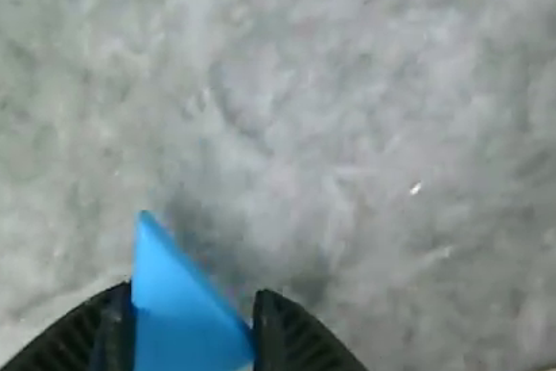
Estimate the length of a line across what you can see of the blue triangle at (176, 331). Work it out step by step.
Real span ≈ 2.2 cm
Edge pixels: (135, 329), (251, 337)
Span in pixels = √((251 - 135)² + (337 - 329)²) = 116 px
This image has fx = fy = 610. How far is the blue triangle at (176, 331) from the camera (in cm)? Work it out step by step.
Depth = focal length · real span / span in pixels = 610 · 2.2 / 116 = 11.6 cm
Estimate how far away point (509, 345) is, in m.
0.140
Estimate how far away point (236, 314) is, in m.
0.118
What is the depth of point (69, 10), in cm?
10.9
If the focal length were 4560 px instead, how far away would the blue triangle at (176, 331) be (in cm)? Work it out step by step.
Depth = focal length · real span / span in pixels = 4560 · 2.2 / 116 = 86.5 cm
